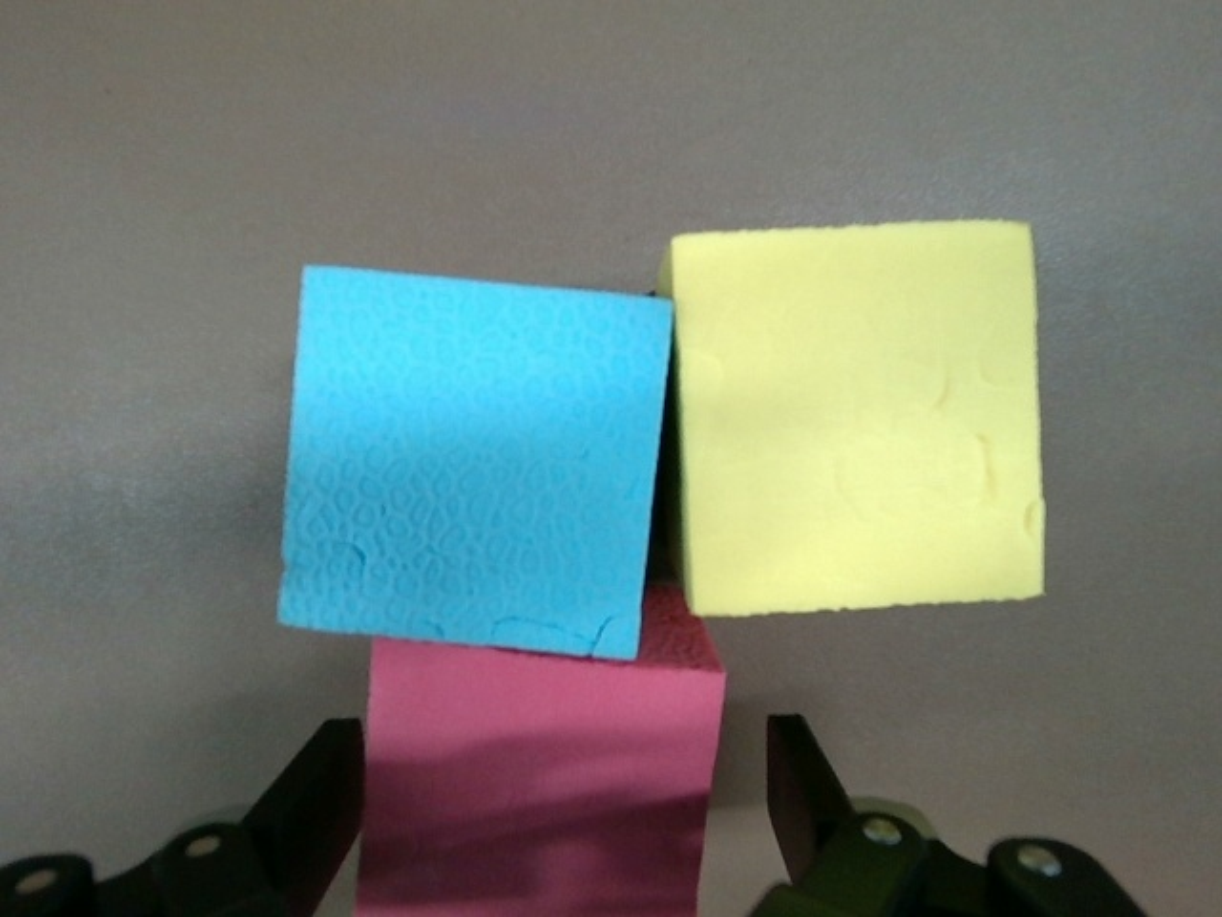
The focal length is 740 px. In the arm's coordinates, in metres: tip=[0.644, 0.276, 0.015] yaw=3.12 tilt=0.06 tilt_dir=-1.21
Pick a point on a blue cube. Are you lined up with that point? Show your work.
Blue cube: at (476, 459)
Where the gripper would land: (566, 730)
Gap right in the picture ≈ -0.009 m
Gap up in the picture ≈ 0.063 m
Picture right, in the arm's axes = (cos(yaw), sin(yaw)) = (cos(3.12), sin(3.12)) = (-1.000, 0.022)
Picture up, in the arm's axes = (-sin(yaw), cos(yaw)) = (-0.022, -1.000)
Move = gap right · picture right + gap up · picture up = -0.009 · (-1.000, 0.022) + 0.063 · (-0.022, -1.000) = (0.008, -0.063) m
Target = tip + move = (0.644, 0.276) + (0.008, -0.063) = (0.652, 0.213) m
Distance to move = √(0.008² + (-0.063)²) = 0.064 m
Lined up (within 0.02 m)? 0.064 ≥ 0.02, so no
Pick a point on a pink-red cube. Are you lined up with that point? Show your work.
Pink-red cube: at (547, 774)
Where the gripper would land: (566, 730)
Gap right in the picture ≈ 0.001 m
Gap up in the picture ≈ 0.011 m, ignoring height (the point only appears below the landing spot because of the viewpoint)
Picture right, in the arm's axes = (cos(yaw), sin(yaw)) = (cos(3.12), sin(3.12)) = (-1.000, 0.022)
Picture up, in the arm's axes = (-sin(yaw), cos(yaw)) = (-0.022, -1.000)
Move = gap right · picture right + gap up · picture up = 0.001 · (-1.000, 0.022) + 0.011 · (-0.022, -1.000) = (-0.001, -0.011) m
Target = tip + move = (0.644, 0.276) + (-0.001, -0.011) = (0.643, 0.265) m
Distance to move = √((-0.001)² + (-0.011)²) = 0.011 m
Lined up (within 0.02 m)? 0.011 < 0.02, so yes
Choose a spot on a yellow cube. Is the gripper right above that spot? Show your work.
Yellow cube: at (858, 413)
Where the gripper would land: (566, 730)
Gap right in the picture ≈ 0.051 m
Gap up in the picture ≈ 0.069 m
Picture right, in the arm's axes = (cos(yaw), sin(yaw)) = (cos(3.12), sin(3.12)) = (-1.000, 0.022)
Picture up, in the arm's axes = (-sin(yaw), cos(yaw)) = (-0.022, -1.000)
Move = gap right · picture right + gap up · picture up = 0.051 · (-1.000, 0.022) + 0.069 · (-0.022, -1.000) = (-0.053, -0.068) m
Target = tip + move = (0.644, 0.276) + (-0.053, -0.068) = (0.591, 0.208) m
Distance to move = √((-0.053)² + (-0.068)²) = 0.086 m
Lined up (within 0.02 m)? 0.086 ≥ 0.02, so no
